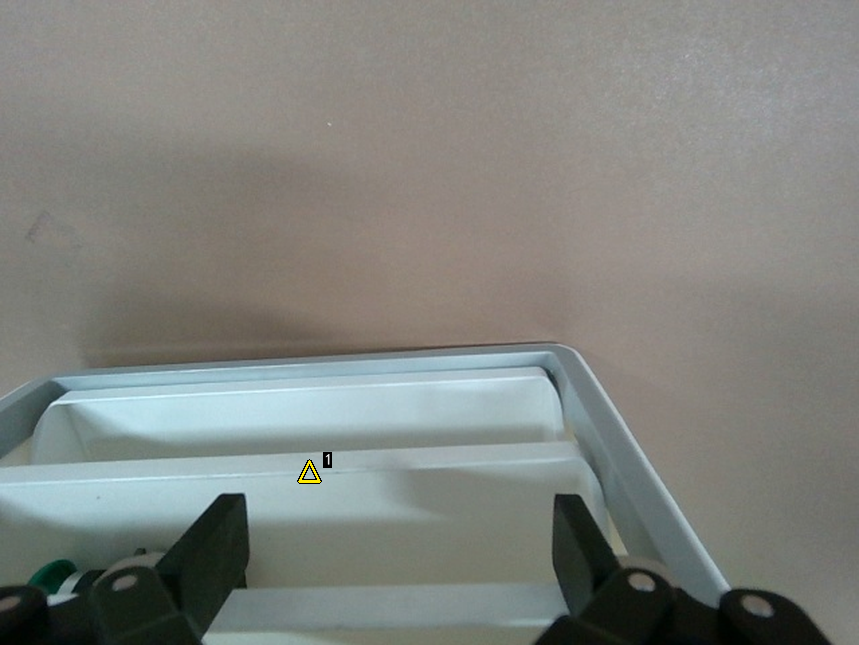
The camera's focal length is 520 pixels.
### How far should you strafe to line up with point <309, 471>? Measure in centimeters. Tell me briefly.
About 4cm to the left.

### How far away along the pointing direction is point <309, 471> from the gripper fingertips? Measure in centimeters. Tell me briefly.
3cm more.

